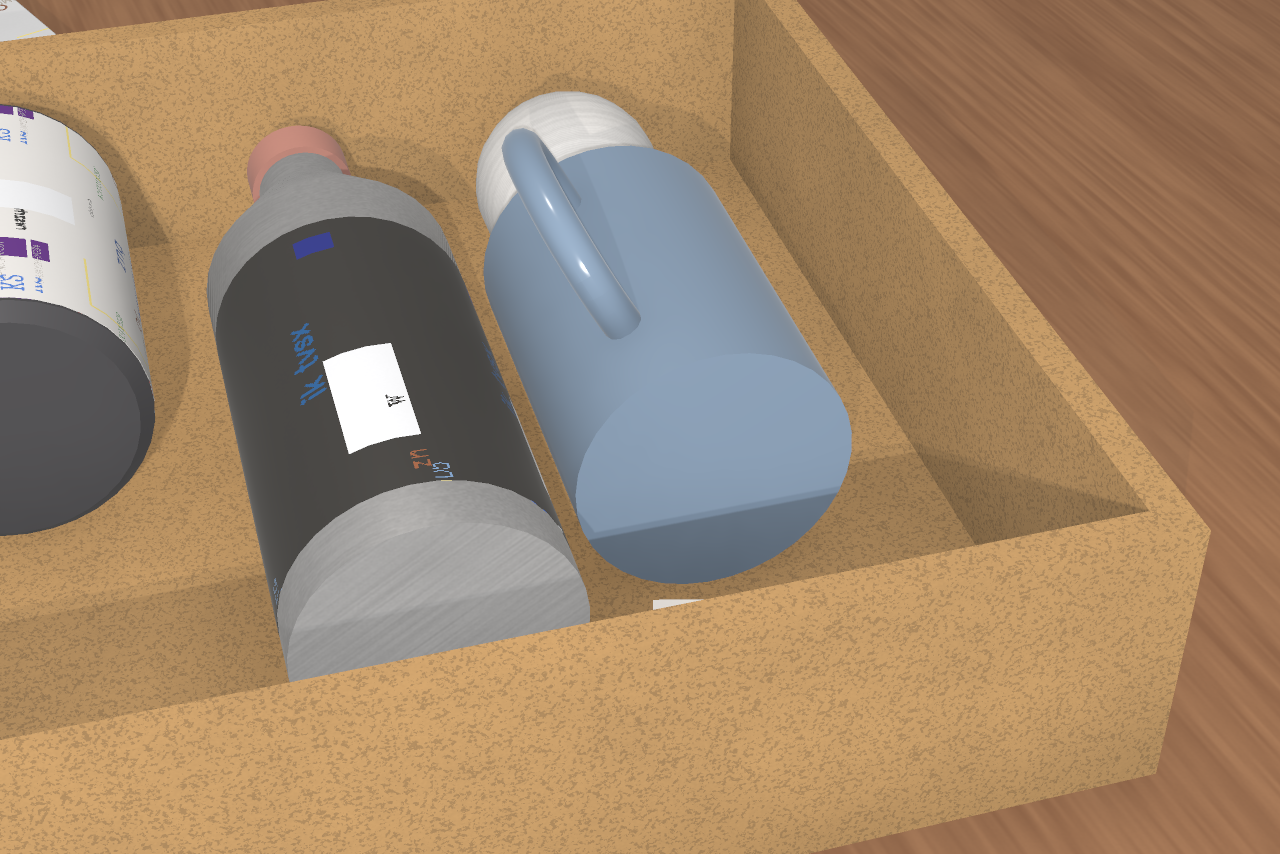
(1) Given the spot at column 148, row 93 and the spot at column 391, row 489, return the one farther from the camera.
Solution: the spot at column 148, row 93
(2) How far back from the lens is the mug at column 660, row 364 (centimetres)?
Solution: 48.3 cm
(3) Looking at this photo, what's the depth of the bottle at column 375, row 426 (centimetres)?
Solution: 46.4 cm
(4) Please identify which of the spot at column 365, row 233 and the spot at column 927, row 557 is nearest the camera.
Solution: the spot at column 927, row 557
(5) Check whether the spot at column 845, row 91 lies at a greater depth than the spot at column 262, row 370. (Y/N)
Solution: Y
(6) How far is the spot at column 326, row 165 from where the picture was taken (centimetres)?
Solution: 60.1 cm
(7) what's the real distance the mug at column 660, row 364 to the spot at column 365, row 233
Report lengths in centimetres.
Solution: 9.6 cm
